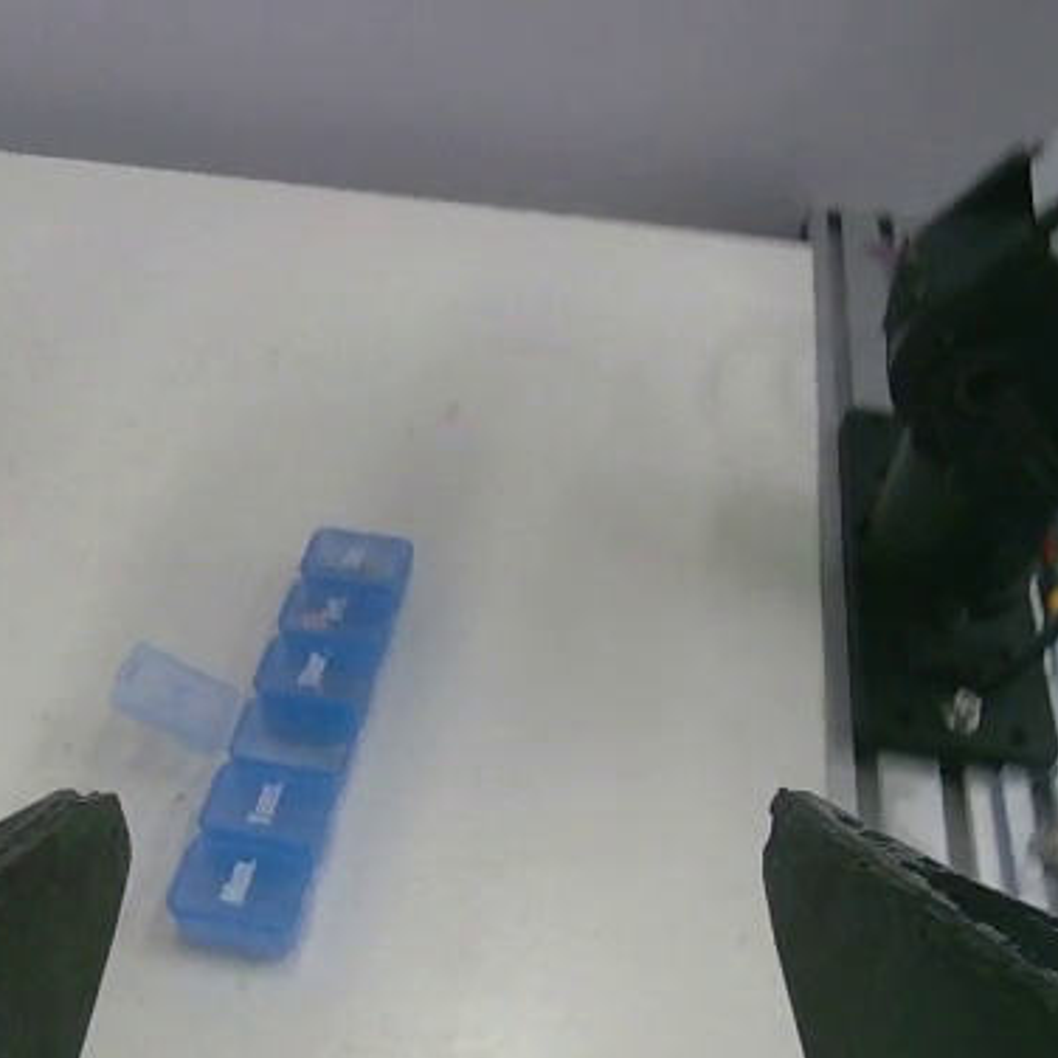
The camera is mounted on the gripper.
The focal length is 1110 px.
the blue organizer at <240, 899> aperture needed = 4.0 cm
